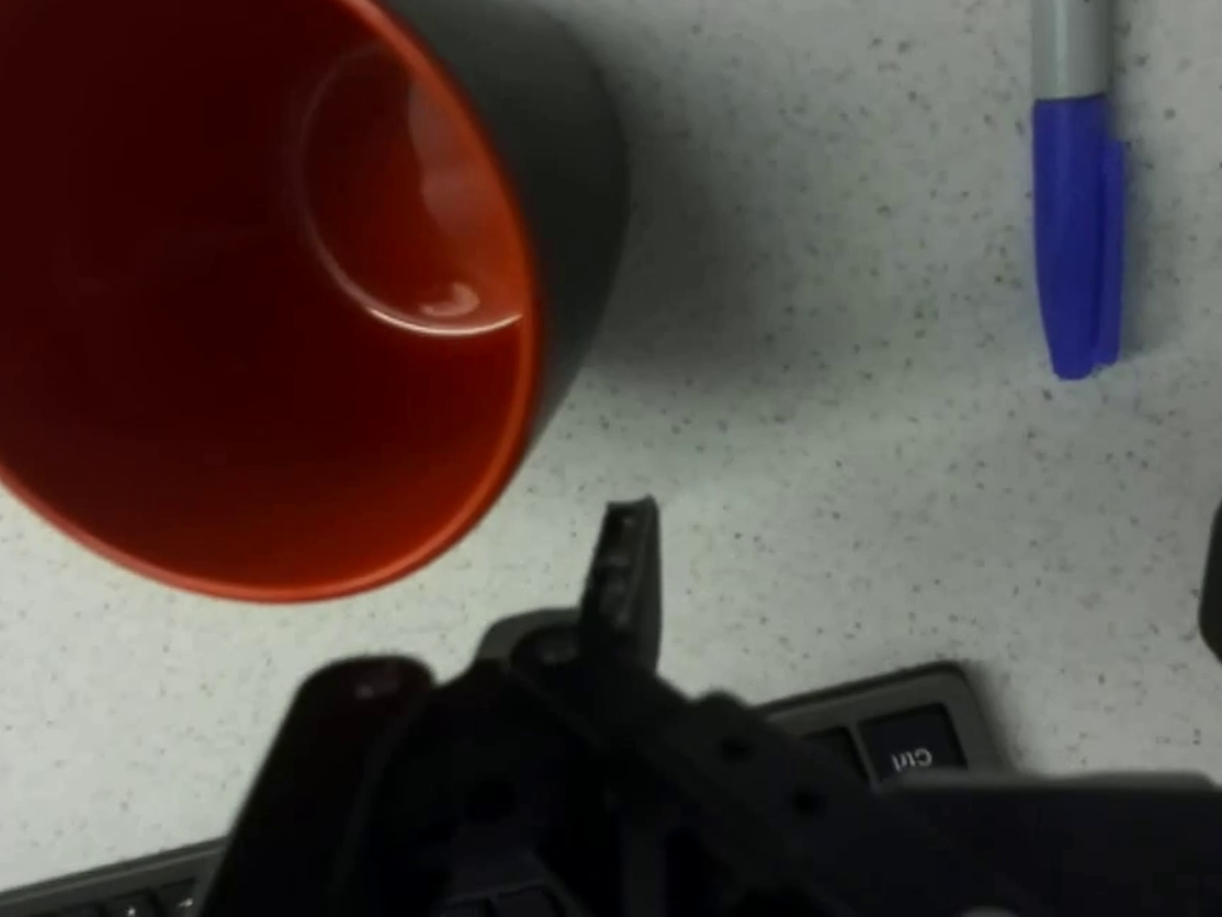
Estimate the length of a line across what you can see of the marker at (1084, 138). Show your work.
Physical size ~ 1.4 cm
Endpoints: (1033, 140), (1113, 138)
Apparent size = sqrt((1113 - 1033)**2 + (140 - 138)**2) = 80 px
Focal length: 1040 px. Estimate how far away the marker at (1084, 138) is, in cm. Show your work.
Depth = focal length * physical size / apparent size = 1040 * 1.4 / 80 = 18.2 cm
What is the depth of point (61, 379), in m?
0.152
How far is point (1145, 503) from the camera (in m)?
0.215
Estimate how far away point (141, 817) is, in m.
0.296
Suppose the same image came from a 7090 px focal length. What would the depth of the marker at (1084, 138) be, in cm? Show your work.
Depth = focal length * physical size / apparent size = 7090 * 1.4 / 80 = 124.1 cm
